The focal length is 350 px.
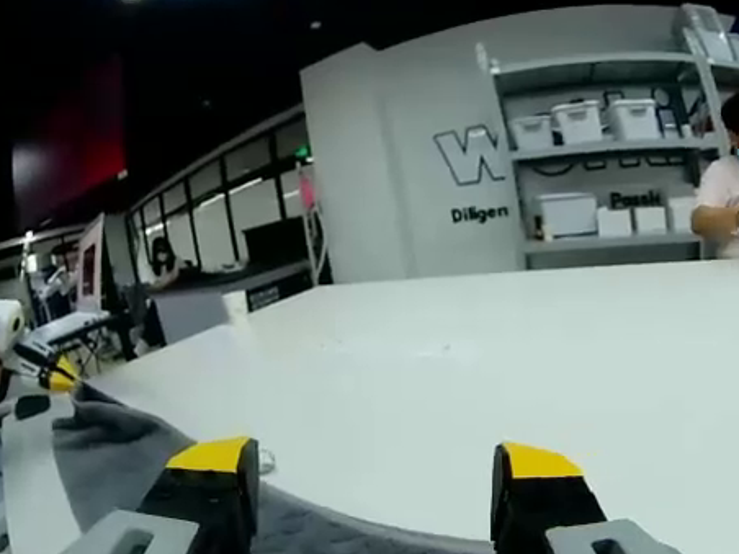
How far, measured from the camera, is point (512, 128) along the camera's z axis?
1.958 metres

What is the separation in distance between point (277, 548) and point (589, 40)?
3.224m

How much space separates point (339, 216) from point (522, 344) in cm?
262.6

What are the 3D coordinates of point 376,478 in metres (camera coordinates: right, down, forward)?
(0.007, 0.168, 0.255)

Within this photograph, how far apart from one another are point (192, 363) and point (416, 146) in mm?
2575

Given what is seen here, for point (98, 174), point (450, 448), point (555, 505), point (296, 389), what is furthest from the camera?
point (98, 174)

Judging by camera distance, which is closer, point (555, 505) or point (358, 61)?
point (555, 505)

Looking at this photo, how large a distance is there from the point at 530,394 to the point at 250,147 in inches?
182.10

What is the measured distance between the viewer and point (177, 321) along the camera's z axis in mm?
2531

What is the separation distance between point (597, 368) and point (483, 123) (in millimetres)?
2576

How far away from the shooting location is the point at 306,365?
54.4 cm

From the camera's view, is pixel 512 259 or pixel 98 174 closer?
pixel 98 174

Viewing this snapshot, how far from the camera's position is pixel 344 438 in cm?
32.4

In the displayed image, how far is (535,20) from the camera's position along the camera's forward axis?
2.012 meters

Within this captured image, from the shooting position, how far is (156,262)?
279.5 cm

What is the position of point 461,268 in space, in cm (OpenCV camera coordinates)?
(75.7, -6.9, 277.4)

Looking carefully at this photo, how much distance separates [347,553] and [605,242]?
2158 mm

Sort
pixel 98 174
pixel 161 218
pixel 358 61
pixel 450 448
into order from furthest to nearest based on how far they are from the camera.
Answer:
pixel 161 218, pixel 358 61, pixel 98 174, pixel 450 448

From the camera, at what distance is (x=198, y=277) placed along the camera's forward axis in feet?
9.460

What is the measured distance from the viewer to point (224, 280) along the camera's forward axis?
2.593m

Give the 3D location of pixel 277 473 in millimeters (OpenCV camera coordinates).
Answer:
(-86, 181, 276)

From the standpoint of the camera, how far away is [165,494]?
63 mm
